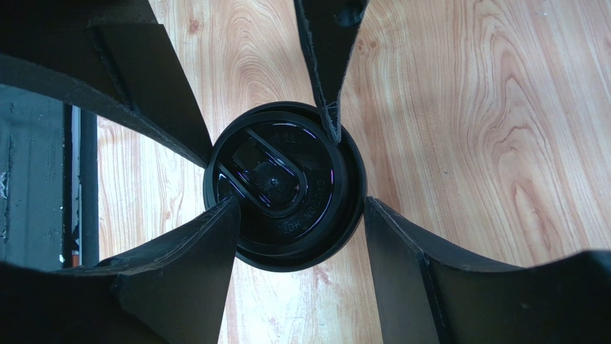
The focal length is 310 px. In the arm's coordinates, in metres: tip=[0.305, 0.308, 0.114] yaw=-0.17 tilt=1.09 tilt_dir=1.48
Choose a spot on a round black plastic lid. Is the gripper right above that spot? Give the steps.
Round black plastic lid: at (291, 176)
Where the gripper would land: (300, 206)
Offset right in the picture ~ -0.002 m
Offset up in the picture ~ 0.014 m
Picture right, in the arm's axes = (cos(yaw), sin(yaw)) = (cos(-0.17), sin(-0.17)) = (0.986, -0.169)
Picture up, in the arm's axes = (-sin(yaw), cos(yaw)) = (0.169, 0.986)
Move = offset right * picture right + offset up * picture up = -0.002 * (0.986, -0.169) + 0.014 * (0.169, 0.986) = (0.000, 0.014) m
New position = tip + move = (0.305, 0.308) + (0.000, 0.014) = (0.305, 0.322) m
Distance to move = sqrt(0.000**2 + 0.014**2) = 0.014 m
Lined up (within 0.02 m)? 0.014 < 0.02, so yes
